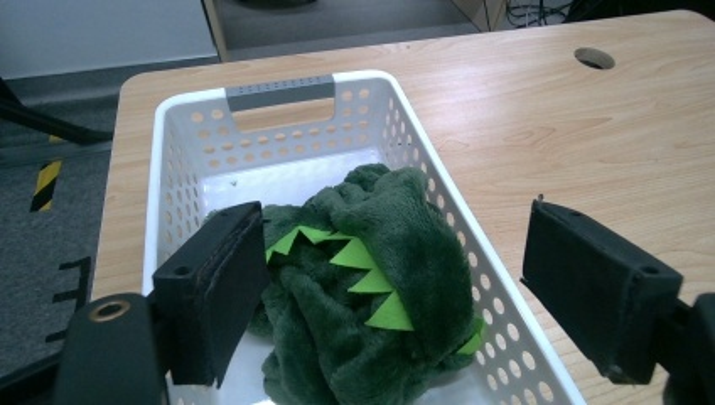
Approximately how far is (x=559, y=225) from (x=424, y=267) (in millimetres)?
64

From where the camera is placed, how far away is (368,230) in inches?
6.46

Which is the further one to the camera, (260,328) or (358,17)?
(358,17)

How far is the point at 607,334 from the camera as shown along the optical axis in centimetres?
7.1

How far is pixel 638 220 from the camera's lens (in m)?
0.30

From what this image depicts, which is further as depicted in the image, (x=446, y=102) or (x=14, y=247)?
(x=14, y=247)

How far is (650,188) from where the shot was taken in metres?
0.33

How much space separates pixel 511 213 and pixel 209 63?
53.68 inches

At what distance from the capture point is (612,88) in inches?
16.34

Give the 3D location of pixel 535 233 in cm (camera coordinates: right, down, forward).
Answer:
(4.6, 0.8, 9.4)

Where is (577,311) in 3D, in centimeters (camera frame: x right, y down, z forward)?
(4.8, 2.4, 7.9)

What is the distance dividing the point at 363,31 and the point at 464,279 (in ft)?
5.23

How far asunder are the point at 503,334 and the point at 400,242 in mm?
89

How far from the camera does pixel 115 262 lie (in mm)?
257

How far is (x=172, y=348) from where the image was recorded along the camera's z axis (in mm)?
65

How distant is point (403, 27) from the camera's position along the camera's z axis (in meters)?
1.58
